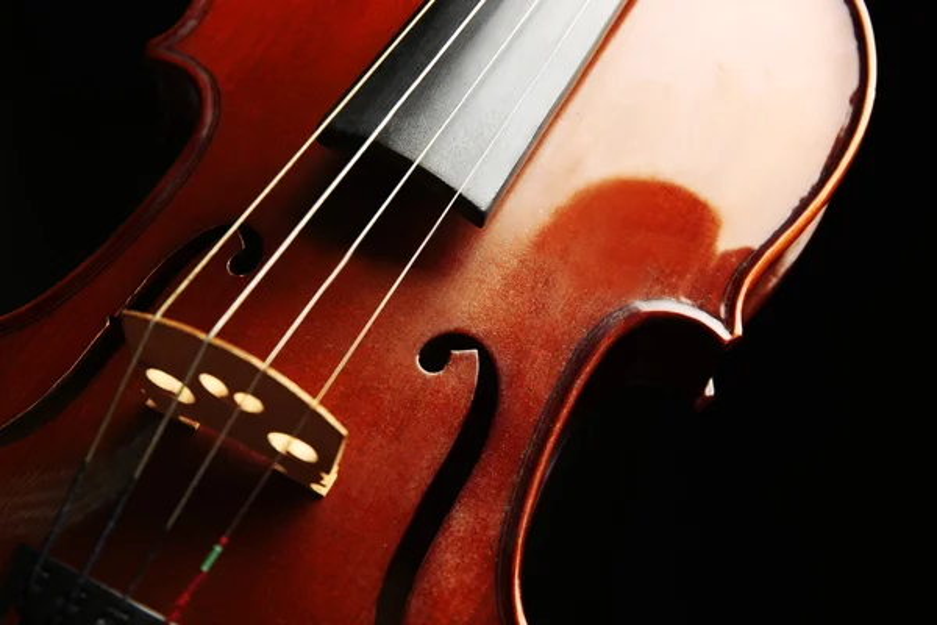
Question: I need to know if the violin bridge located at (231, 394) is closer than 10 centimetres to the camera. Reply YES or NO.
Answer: NO

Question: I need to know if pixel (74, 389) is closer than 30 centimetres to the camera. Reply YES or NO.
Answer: YES

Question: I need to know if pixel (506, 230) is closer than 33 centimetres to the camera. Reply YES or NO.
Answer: YES

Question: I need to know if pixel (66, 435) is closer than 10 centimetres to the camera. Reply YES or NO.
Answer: NO

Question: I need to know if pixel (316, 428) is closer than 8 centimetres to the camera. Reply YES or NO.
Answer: NO

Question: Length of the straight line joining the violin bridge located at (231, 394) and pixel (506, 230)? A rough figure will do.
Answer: About 3 inches apart.

